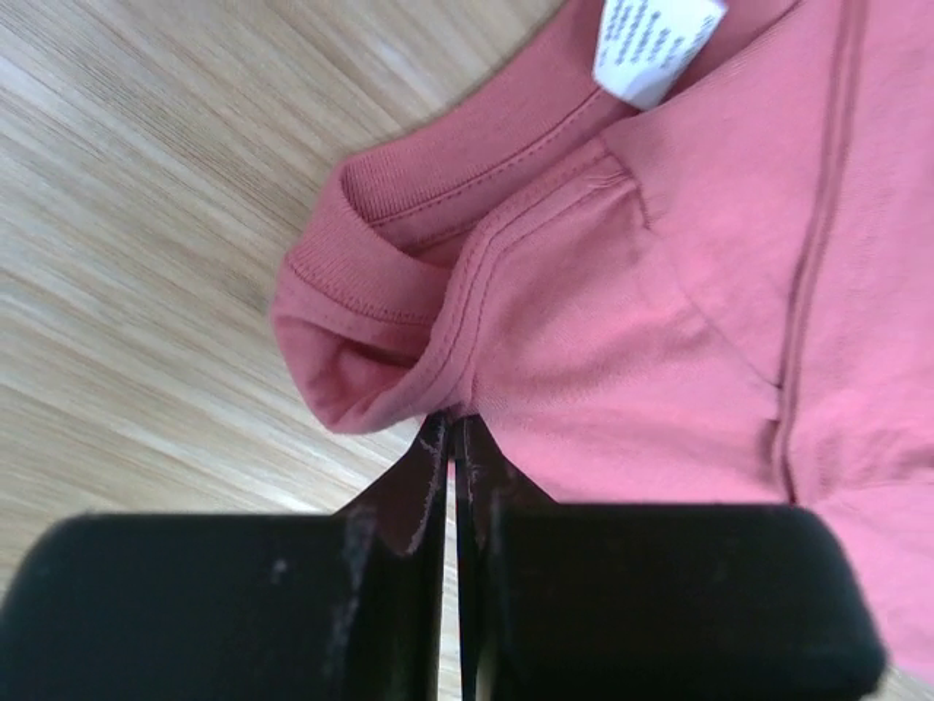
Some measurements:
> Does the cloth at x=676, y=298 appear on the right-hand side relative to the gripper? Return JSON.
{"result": true}
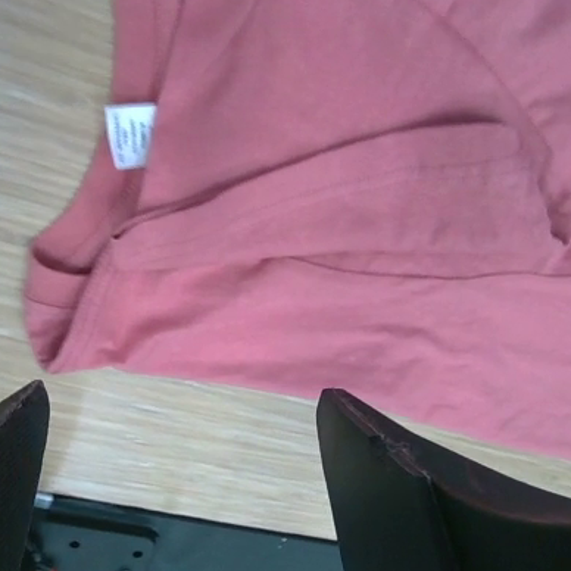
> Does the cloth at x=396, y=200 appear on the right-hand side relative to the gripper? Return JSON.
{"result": true}
